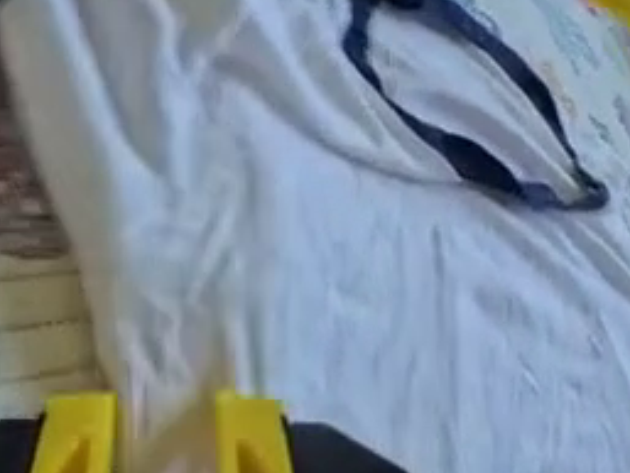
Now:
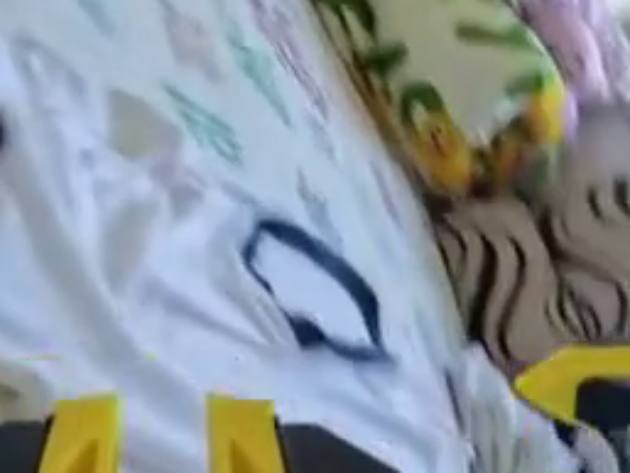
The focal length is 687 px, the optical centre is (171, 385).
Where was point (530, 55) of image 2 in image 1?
out of view
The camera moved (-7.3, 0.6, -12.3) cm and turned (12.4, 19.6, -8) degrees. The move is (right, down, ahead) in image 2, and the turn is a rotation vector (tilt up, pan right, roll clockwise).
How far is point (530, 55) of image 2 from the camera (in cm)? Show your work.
Match in image 1: out of view, so can't triangulate
Depth: about 117.2 cm
